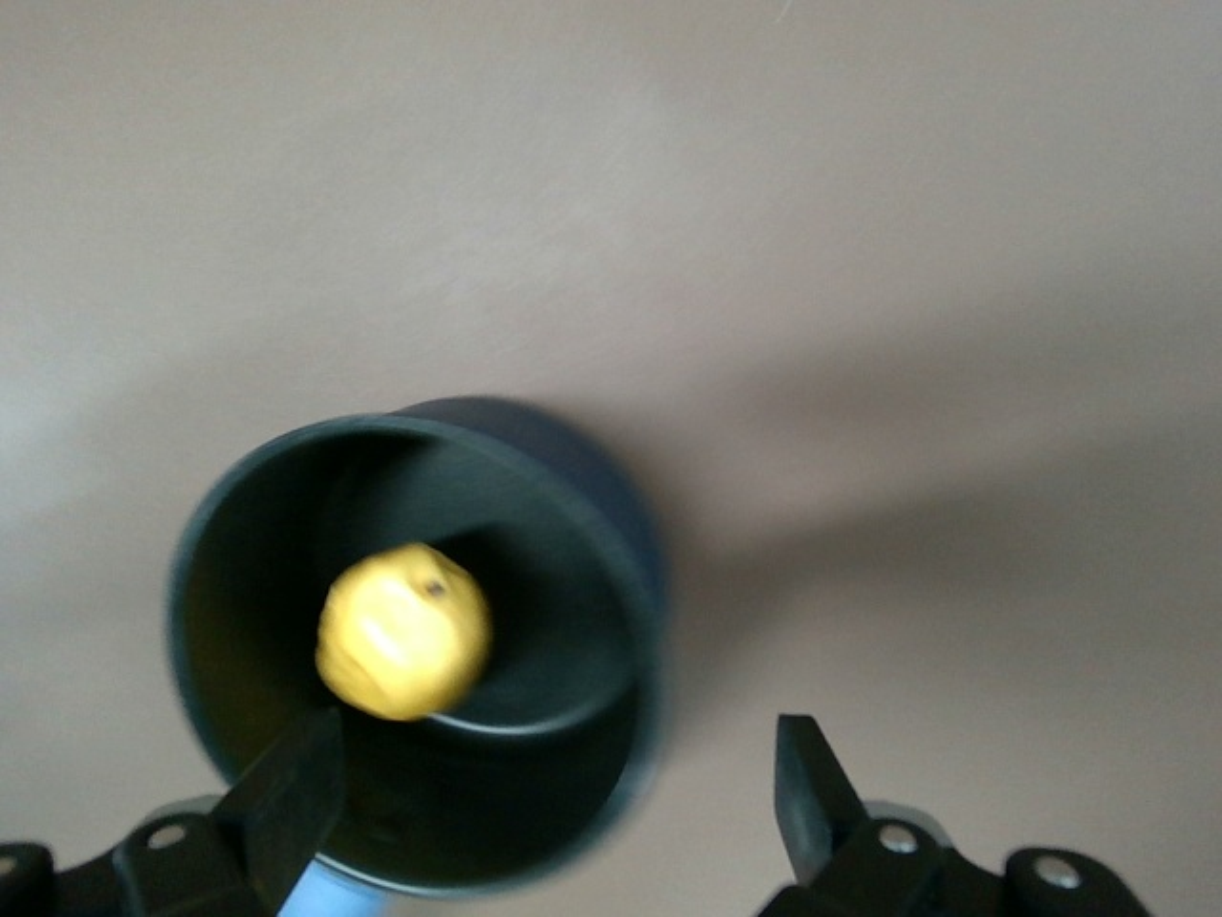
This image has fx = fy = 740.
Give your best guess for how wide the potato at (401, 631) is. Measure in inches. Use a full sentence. A gripper closing on the potato at (401, 631) needs an opening of about 2.6 inches.
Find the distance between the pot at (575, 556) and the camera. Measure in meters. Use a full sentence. Relative to the camera, the pot at (575, 556) sits at a depth of 0.307 meters.
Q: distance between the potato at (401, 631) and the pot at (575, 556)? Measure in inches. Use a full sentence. A string stretched from the potato at (401, 631) to the pot at (575, 556) would measure 2.9 inches.
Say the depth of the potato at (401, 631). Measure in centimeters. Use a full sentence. The depth of the potato at (401, 631) is 27.5 centimeters.
